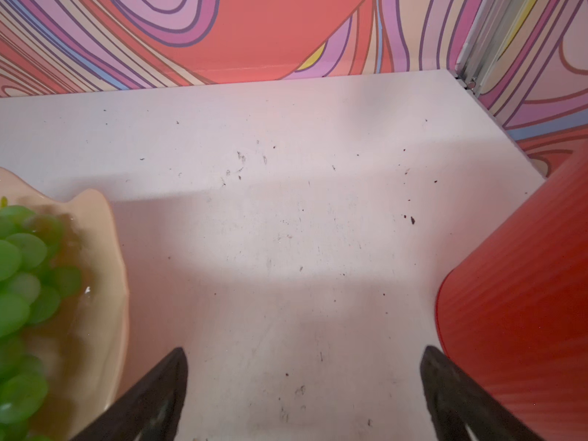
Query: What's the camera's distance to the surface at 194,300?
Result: It's roughly 18.5 centimetres from the lens.
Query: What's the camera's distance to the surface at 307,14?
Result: It's roughly 34.7 centimetres from the lens.
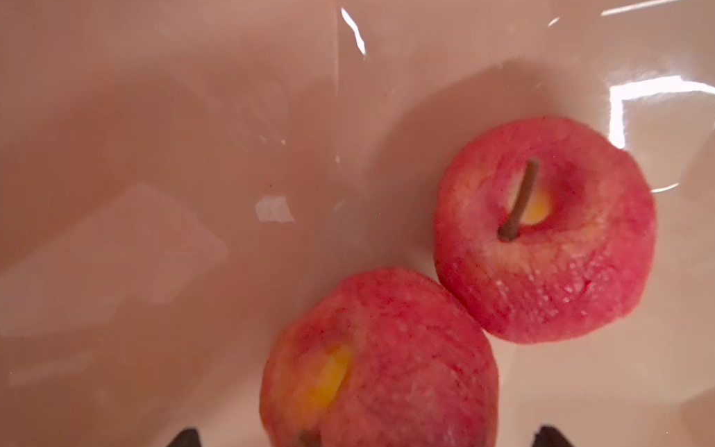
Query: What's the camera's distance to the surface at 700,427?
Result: It's roughly 16.0 centimetres from the lens.
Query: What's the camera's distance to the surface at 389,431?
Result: It's roughly 10.7 centimetres from the lens.
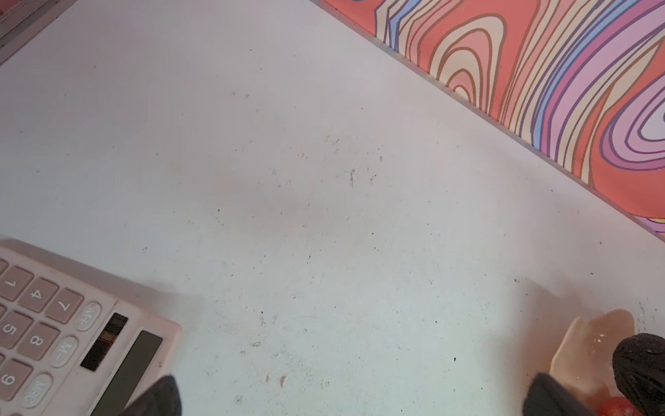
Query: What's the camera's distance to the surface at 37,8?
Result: It's roughly 36.9 centimetres from the lens.
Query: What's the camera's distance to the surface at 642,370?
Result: It's roughly 32.4 centimetres from the lens.
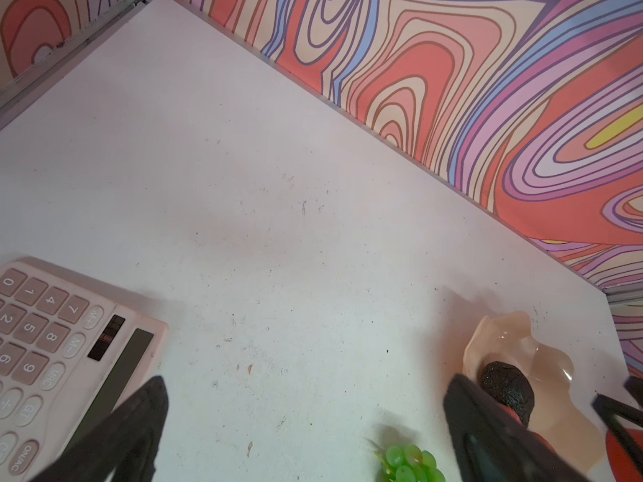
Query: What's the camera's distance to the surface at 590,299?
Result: It's roughly 70.8 centimetres from the lens.
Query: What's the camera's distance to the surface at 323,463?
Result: It's roughly 29.3 centimetres from the lens.
